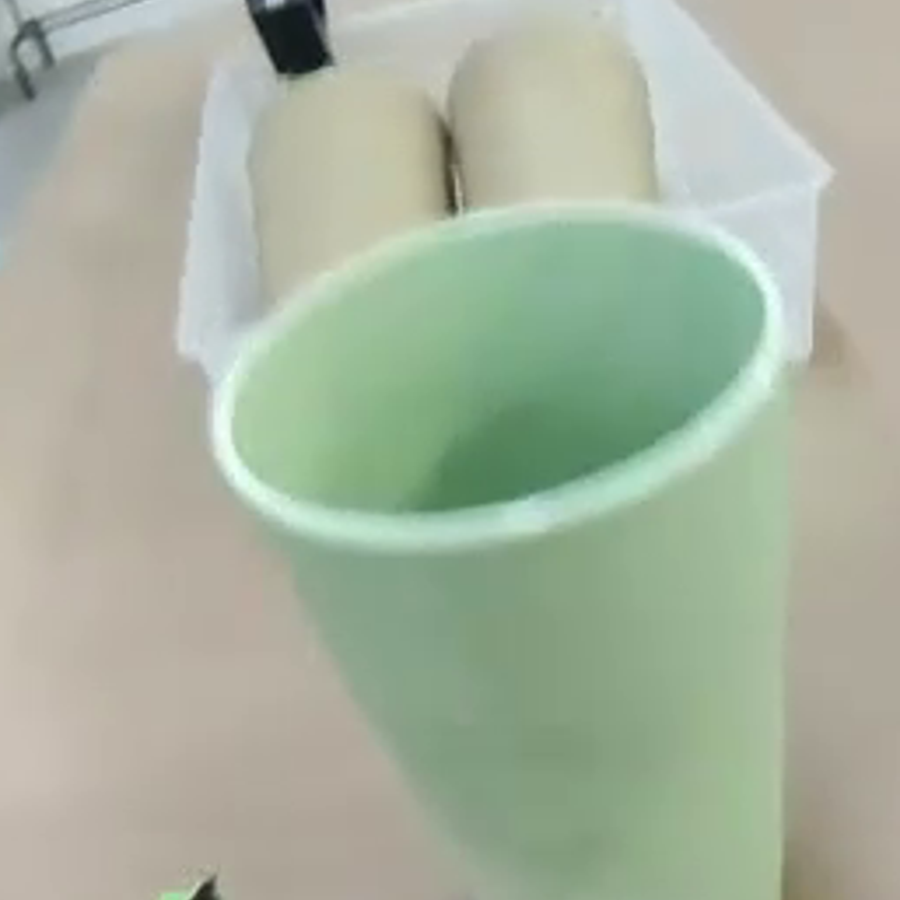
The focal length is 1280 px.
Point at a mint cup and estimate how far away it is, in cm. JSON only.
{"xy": [506, 439], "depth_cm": 23.2}
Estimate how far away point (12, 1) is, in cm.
357.0
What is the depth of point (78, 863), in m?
0.326
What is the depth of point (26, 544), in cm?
44.1
